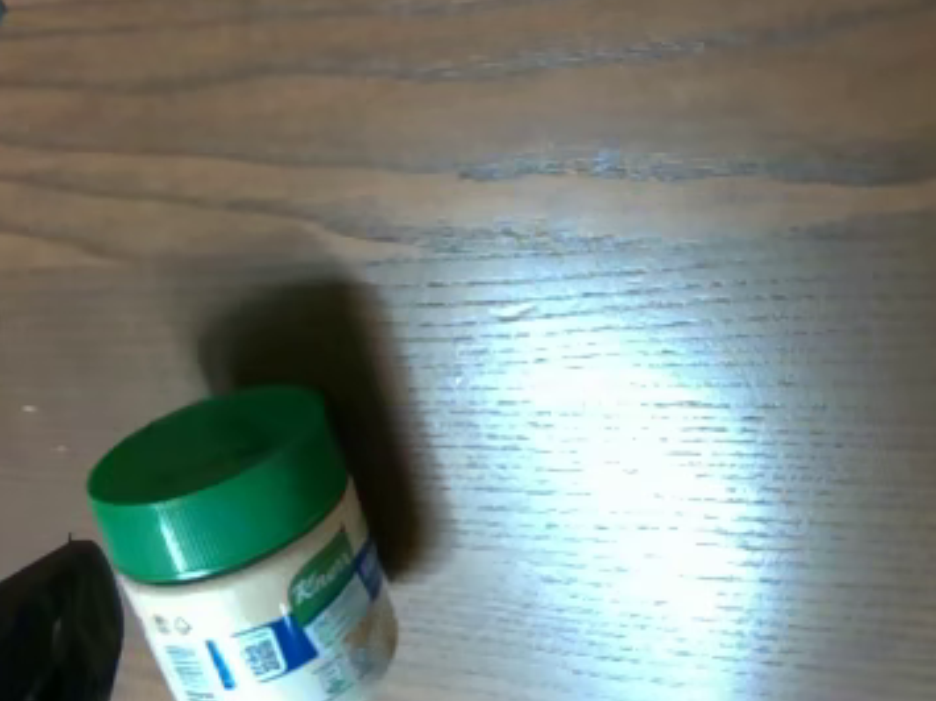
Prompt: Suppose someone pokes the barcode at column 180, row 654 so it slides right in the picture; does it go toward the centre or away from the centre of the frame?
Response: toward the centre

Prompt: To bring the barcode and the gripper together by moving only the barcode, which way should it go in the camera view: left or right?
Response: right

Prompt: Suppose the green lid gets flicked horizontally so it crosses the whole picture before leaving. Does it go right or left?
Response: right

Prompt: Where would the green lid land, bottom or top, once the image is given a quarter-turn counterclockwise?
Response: bottom

